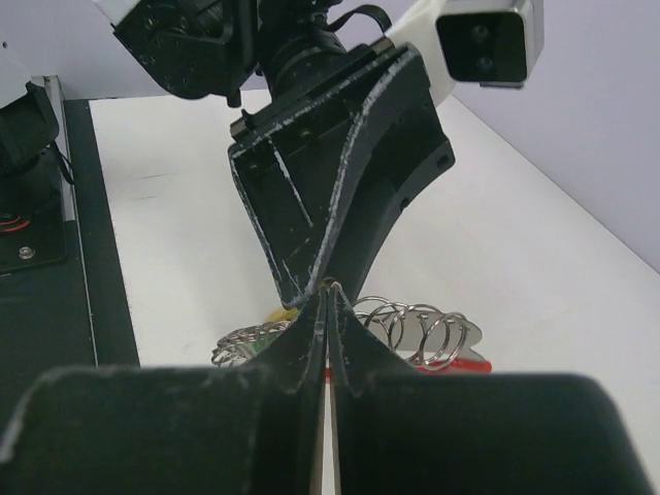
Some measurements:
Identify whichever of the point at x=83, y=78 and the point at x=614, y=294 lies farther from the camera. point at x=83, y=78
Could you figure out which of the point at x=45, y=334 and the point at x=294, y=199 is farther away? point at x=45, y=334
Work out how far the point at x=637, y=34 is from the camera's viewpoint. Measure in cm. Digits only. 56.0
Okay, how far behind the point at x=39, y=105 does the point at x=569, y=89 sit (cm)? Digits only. 27.3
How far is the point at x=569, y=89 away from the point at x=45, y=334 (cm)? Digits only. 79.8
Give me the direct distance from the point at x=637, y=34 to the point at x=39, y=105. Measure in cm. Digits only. 75.1
